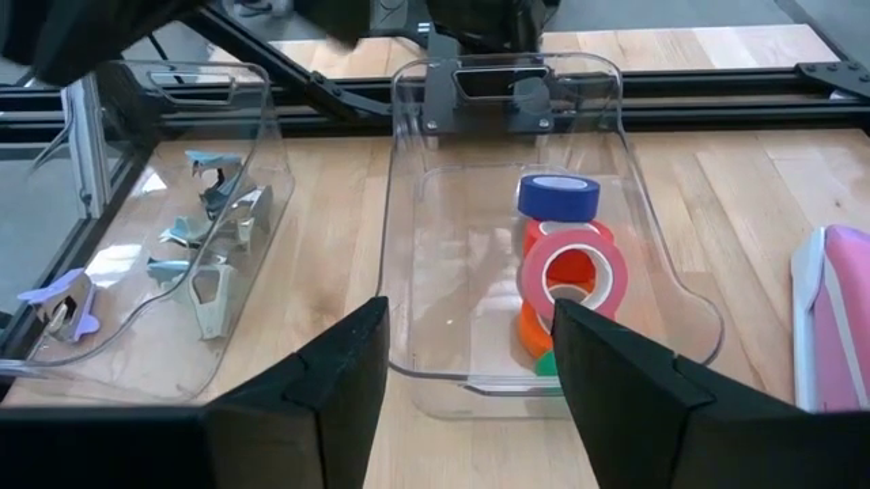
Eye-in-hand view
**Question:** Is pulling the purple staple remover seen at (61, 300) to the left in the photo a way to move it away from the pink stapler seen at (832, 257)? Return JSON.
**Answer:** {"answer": "yes"}

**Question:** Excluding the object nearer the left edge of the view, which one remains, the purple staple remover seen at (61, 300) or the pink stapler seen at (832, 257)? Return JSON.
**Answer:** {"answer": "the pink stapler"}

